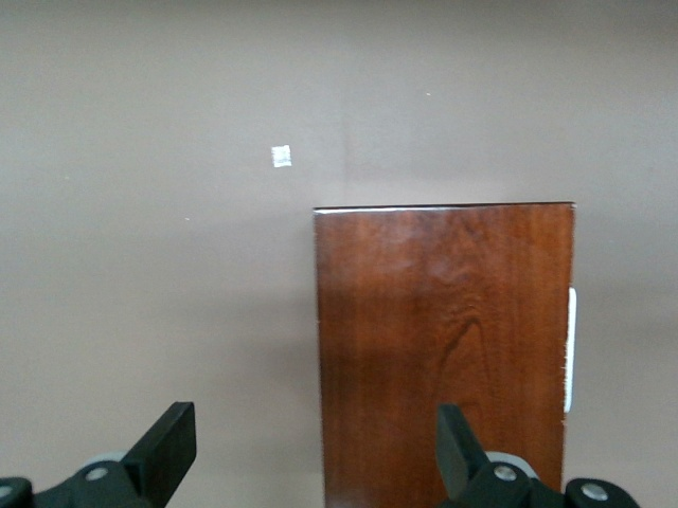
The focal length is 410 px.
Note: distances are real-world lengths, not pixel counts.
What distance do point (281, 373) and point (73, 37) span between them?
56.4 centimetres

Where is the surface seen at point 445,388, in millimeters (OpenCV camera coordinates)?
(106, 134, 420)

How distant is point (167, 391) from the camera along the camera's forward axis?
0.634m

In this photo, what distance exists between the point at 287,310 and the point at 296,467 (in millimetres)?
258

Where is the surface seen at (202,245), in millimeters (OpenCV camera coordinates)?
(-206, -20, 607)

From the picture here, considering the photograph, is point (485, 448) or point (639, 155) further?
point (639, 155)

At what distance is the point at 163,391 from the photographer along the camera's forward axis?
634mm

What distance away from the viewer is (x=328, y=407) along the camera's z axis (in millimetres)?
421

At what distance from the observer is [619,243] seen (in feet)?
2.007

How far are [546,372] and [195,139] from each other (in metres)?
0.537

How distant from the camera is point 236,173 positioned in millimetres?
594

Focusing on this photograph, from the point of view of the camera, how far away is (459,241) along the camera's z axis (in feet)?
1.317

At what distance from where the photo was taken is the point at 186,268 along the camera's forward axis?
61.1 centimetres

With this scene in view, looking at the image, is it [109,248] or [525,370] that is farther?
[109,248]

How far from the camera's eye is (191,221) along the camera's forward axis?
1.976 feet

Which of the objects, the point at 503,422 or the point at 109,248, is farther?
the point at 109,248

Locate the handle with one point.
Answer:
[571, 349]

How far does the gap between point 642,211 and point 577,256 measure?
4.54 inches
